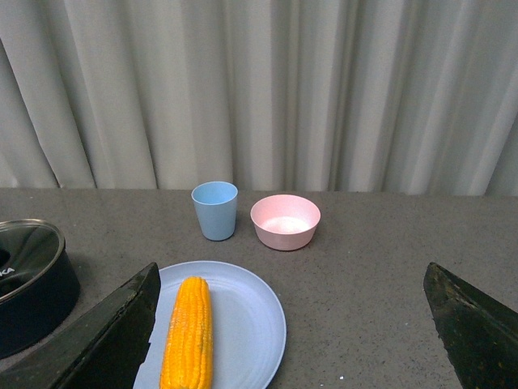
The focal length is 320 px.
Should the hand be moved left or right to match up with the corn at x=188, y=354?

I'd say left.

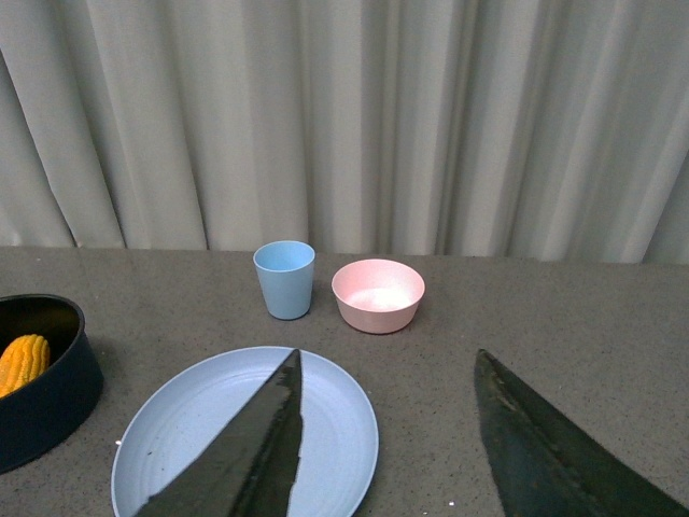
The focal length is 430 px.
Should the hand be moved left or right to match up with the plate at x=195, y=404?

I'd say left.

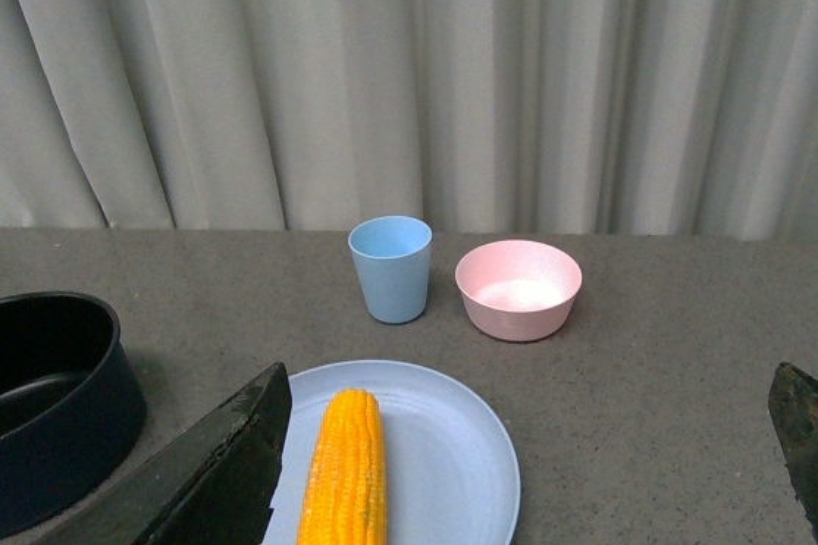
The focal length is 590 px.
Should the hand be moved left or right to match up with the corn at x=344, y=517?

I'd say left.

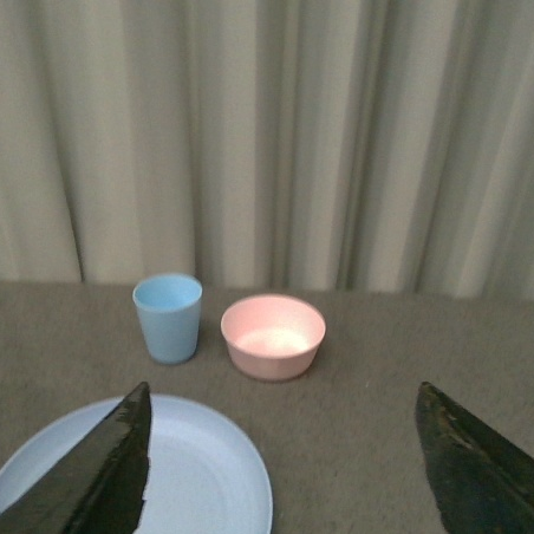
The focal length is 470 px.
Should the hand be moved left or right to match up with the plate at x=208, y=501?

I'd say left.

